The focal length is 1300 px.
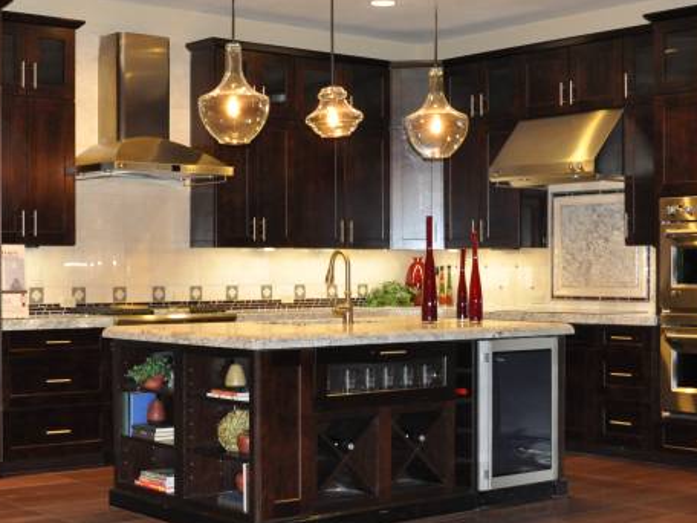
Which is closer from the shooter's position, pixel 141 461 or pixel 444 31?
pixel 141 461

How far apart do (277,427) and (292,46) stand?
4.33 metres

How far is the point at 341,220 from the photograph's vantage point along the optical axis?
927 centimetres

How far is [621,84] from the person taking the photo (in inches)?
330

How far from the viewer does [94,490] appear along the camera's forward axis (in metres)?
6.97

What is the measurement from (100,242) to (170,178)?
24.4 inches

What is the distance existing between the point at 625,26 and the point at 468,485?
3.71 metres

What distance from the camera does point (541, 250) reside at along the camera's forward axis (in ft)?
31.1

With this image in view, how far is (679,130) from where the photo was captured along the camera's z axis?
787cm

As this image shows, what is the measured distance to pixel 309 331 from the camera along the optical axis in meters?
5.86

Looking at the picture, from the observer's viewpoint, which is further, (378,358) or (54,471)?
(54,471)

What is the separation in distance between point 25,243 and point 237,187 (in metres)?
1.54

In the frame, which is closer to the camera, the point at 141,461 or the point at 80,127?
the point at 141,461

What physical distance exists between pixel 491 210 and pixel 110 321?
298 centimetres

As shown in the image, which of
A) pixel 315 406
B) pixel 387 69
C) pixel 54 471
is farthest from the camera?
pixel 387 69

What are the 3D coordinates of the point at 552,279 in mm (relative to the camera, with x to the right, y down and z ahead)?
(1459, 126, 9361)

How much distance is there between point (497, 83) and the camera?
30.2ft

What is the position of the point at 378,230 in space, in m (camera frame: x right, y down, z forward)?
(0.22, -0.23, 9.48)

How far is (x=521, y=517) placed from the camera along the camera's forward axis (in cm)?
620

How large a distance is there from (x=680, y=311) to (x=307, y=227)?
2667 millimetres

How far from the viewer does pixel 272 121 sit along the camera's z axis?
8859 mm

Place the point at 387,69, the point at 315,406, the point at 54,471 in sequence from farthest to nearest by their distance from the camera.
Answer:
the point at 387,69 > the point at 54,471 > the point at 315,406

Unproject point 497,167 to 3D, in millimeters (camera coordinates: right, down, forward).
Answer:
(1011, -638, 8875)
